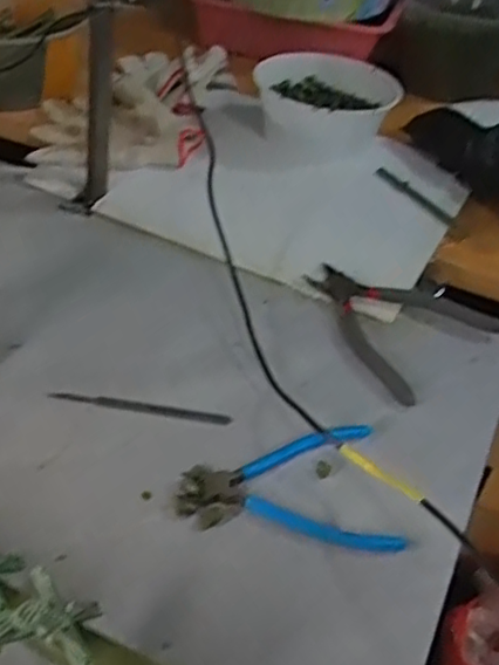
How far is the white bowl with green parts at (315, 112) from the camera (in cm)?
90.4
